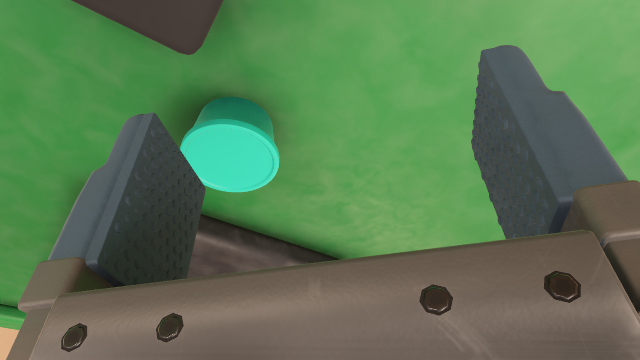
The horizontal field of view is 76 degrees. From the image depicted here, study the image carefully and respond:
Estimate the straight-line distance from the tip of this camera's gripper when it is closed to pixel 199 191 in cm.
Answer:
4.9

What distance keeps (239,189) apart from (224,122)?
99 millimetres

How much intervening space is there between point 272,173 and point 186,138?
98mm

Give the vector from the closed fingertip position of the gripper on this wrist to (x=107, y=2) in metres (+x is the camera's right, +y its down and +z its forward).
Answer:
(-0.162, -0.119, 0.179)

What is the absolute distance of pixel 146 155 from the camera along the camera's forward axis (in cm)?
11.4

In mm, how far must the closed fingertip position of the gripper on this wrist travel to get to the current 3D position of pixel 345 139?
365

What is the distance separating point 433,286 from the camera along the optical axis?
0.204 ft

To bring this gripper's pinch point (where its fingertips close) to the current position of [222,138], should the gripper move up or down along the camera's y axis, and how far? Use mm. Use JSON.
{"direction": "up", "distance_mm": 26}

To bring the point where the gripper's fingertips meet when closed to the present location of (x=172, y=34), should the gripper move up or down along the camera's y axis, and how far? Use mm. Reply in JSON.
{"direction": "up", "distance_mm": 102}

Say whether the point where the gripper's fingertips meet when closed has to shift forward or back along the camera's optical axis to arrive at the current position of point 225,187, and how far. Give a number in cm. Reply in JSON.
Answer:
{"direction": "forward", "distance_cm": 33.7}

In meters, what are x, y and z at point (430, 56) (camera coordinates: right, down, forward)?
(0.111, -0.124, 0.409)

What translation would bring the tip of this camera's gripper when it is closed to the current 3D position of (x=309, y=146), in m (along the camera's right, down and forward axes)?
(-0.013, -0.025, 0.370)

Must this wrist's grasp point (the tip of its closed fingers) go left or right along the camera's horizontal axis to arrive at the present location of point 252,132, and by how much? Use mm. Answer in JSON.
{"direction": "left", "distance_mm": 67}

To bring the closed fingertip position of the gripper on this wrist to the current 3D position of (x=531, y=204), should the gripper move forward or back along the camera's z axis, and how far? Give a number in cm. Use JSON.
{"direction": "back", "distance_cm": 4.2}

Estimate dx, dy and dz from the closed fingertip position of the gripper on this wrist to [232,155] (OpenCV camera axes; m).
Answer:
(-0.093, -0.010, 0.299)

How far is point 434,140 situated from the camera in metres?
0.50

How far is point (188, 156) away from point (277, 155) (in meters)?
0.09

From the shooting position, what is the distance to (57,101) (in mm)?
442

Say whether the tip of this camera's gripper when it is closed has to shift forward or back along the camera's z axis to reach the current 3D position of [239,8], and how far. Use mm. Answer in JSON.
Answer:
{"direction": "forward", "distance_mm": 238}

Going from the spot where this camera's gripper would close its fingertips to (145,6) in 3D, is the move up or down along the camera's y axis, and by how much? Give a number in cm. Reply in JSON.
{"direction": "up", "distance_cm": 11.7}
